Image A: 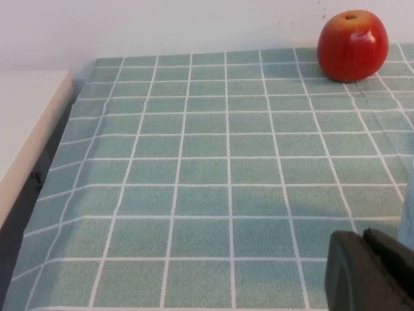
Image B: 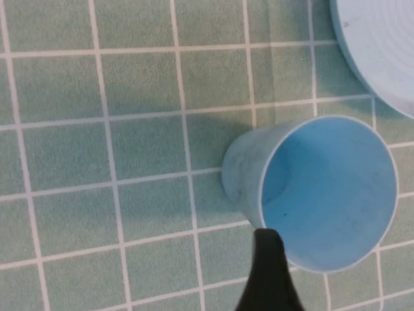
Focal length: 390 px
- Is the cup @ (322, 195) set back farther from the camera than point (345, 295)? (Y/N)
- N
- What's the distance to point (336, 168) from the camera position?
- 23.4 cm
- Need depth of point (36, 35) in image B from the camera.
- 22.5 cm
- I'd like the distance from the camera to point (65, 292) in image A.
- 27.3 cm
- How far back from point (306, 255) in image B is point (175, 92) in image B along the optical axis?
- 4.1 cm
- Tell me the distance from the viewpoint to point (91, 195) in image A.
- 34.7 cm
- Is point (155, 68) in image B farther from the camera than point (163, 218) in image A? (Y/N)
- N
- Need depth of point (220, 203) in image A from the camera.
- 33.3 cm
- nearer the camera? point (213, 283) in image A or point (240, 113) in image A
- Point (213, 283) in image A
